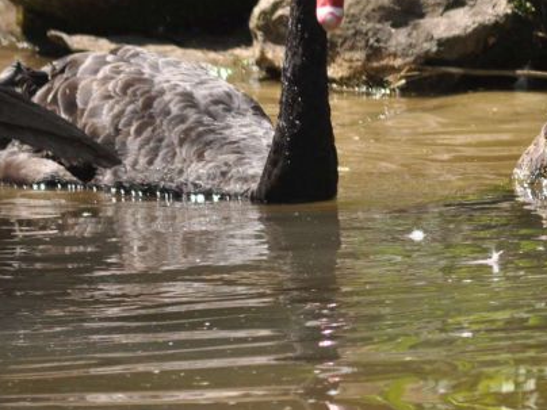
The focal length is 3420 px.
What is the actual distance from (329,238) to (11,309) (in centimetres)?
248

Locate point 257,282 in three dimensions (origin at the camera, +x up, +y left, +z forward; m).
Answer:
(-0.24, 0.05, 10.83)

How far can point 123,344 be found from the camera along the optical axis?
9.09 metres

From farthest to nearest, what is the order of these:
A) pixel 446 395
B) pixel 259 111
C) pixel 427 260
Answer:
pixel 259 111, pixel 427 260, pixel 446 395

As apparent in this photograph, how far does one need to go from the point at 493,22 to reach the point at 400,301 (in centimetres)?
1071

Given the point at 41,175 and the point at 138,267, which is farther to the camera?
the point at 41,175

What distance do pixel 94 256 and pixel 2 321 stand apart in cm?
231

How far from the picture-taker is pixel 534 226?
40.7ft

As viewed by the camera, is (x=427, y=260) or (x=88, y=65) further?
(x=88, y=65)

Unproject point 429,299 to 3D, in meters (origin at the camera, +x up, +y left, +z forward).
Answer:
(-0.27, -0.45, 9.91)

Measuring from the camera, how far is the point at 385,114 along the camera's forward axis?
19.4 meters

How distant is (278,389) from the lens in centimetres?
807

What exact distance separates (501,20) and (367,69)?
37.3 inches

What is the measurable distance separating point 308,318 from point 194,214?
490cm

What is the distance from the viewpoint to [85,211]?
582 inches

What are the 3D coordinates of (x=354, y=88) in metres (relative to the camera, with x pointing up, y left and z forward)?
(0.73, -0.50, 21.31)

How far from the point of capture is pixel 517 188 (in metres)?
14.4

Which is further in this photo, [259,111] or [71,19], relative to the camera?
[71,19]

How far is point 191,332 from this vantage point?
9.35 meters

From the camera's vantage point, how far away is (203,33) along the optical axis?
977 inches

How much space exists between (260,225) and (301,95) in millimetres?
1258

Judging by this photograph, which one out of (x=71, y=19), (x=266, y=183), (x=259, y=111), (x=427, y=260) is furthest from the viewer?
(x=71, y=19)

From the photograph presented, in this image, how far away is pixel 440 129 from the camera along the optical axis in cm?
1811
